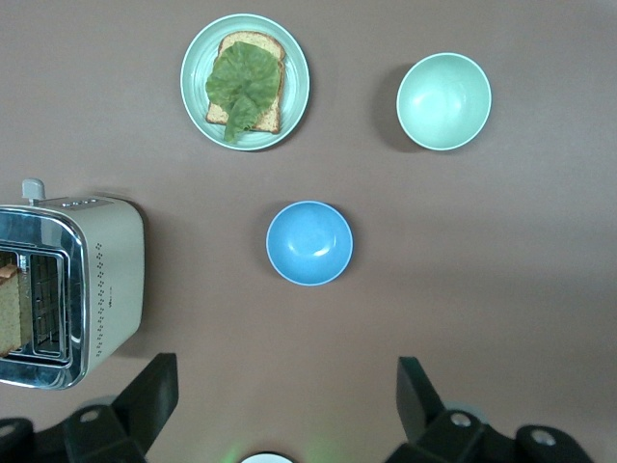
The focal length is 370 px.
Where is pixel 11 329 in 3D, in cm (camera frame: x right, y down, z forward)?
(-39.2, 12.2, 48.3)

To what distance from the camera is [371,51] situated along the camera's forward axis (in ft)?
1.891

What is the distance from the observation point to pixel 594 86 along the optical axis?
572 millimetres

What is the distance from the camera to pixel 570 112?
0.581 meters

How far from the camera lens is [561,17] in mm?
557

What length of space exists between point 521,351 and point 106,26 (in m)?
0.878

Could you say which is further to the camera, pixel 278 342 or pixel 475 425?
pixel 278 342

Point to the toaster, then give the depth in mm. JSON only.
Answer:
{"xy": [72, 289], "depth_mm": 482}

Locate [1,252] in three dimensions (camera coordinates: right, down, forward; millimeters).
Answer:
(-404, 22, 483)

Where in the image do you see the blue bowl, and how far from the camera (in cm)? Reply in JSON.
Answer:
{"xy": [309, 243], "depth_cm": 62.9}

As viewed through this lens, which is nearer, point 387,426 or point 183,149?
point 183,149

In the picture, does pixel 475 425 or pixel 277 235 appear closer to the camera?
pixel 475 425

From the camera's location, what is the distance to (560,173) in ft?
1.960

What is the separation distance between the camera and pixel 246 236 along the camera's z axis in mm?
642

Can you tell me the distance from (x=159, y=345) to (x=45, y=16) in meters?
0.573

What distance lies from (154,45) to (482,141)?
543 mm

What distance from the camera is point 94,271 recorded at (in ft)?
1.628

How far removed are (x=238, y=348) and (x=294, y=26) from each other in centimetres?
54.9

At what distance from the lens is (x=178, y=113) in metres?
0.606
